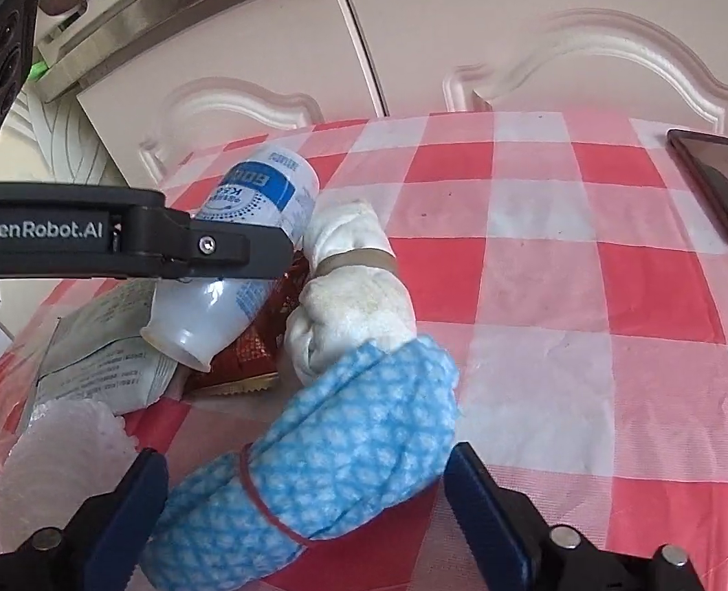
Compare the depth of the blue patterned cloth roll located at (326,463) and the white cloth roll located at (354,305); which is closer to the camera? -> The blue patterned cloth roll sits closer.
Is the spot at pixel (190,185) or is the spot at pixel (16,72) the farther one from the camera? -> The spot at pixel (190,185) is farther.
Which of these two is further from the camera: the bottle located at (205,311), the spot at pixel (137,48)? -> The spot at pixel (137,48) is farther.
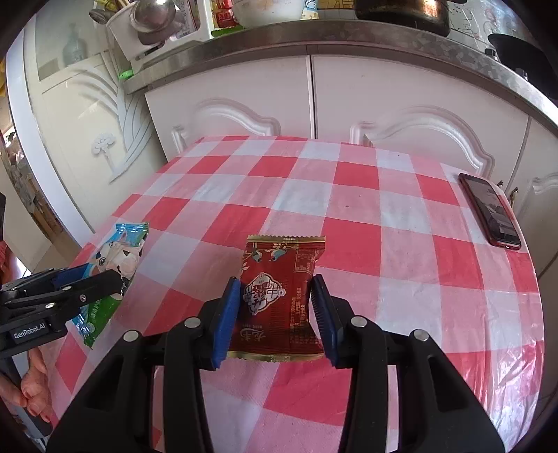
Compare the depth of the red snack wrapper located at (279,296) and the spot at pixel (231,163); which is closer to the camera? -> The red snack wrapper located at (279,296) sits closer.
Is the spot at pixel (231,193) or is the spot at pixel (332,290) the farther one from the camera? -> The spot at pixel (231,193) is farther.
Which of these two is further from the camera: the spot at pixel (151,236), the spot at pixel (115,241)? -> The spot at pixel (151,236) is farther.
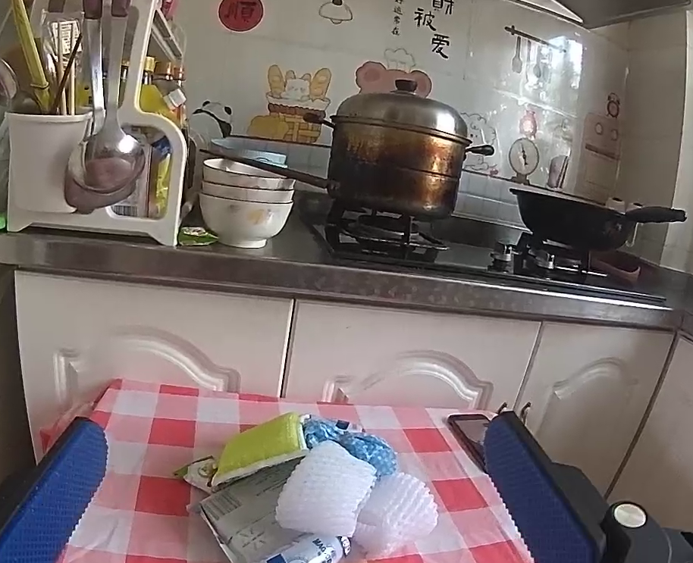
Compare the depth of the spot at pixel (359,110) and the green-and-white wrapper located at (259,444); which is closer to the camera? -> The green-and-white wrapper located at (259,444) sits closer.
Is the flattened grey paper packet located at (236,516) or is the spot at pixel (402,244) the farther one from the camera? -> The spot at pixel (402,244) is farther.
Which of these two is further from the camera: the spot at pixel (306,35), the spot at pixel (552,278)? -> The spot at pixel (306,35) is farther.
